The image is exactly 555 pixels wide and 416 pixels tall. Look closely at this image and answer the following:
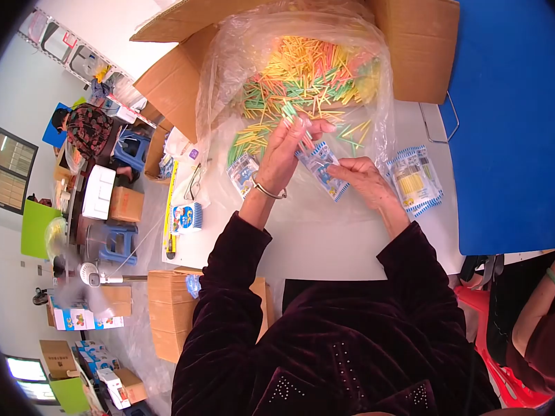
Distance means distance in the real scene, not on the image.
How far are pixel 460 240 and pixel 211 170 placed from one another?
0.591m

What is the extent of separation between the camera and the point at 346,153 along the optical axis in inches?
16.53

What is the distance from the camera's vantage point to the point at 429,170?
32.7 cm

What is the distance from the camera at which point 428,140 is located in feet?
1.181

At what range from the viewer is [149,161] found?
1098 millimetres

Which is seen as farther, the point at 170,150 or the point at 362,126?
the point at 170,150

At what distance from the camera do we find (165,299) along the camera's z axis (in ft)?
2.187

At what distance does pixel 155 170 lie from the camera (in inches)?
45.70

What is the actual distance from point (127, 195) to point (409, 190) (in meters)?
1.946

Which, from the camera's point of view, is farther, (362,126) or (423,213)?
(362,126)

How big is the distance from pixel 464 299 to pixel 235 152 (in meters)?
1.144

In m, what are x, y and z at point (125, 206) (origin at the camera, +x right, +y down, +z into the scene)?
(-1.301, -0.009, 1.480)

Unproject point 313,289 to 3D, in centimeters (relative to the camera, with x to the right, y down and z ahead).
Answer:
(8.0, 18.7, 45.8)

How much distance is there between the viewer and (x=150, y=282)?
69.9 cm

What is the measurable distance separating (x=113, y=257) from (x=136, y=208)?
713 millimetres

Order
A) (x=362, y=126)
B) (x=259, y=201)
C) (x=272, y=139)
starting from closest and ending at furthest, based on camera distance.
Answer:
(x=272, y=139)
(x=259, y=201)
(x=362, y=126)

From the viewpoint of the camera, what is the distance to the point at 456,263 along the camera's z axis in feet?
0.973

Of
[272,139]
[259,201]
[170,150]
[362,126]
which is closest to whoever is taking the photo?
[272,139]

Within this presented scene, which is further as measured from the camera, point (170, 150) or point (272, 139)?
point (170, 150)

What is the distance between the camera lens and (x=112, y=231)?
1.494 meters

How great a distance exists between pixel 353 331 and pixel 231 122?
20.63 inches

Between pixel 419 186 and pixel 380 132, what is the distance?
125 mm

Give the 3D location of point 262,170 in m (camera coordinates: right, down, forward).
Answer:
(-0.021, -0.053, 0.304)
